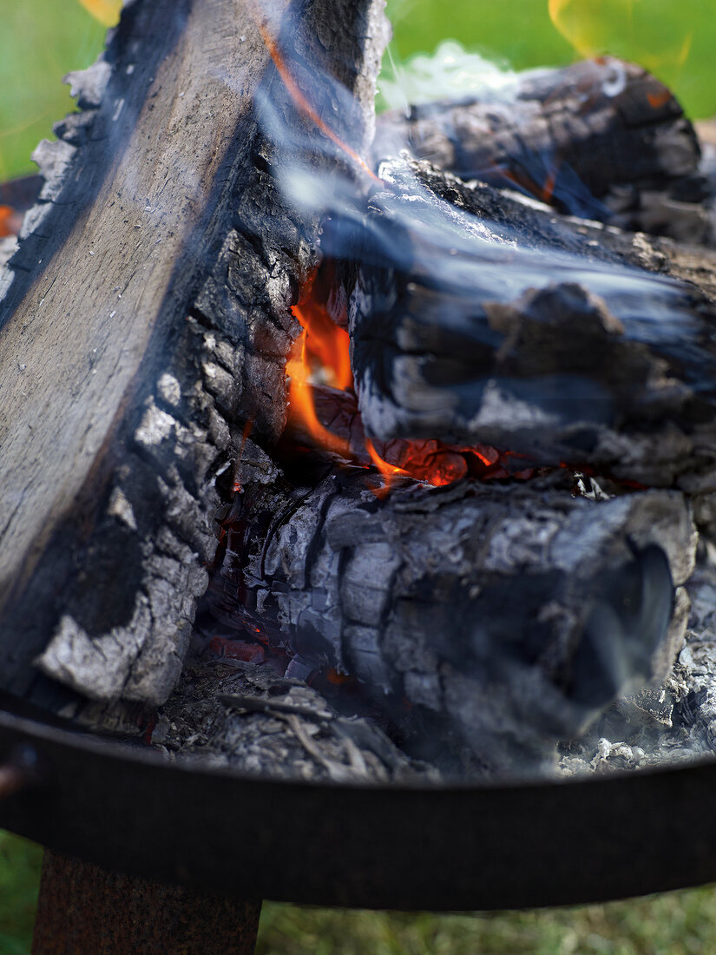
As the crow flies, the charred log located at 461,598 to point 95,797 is 152 mm.
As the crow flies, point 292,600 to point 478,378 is 147 mm.
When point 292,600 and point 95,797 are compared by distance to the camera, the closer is point 95,797.
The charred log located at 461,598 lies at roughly 314 mm from the camera.
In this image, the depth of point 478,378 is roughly 309 mm.
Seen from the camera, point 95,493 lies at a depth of 322 mm.
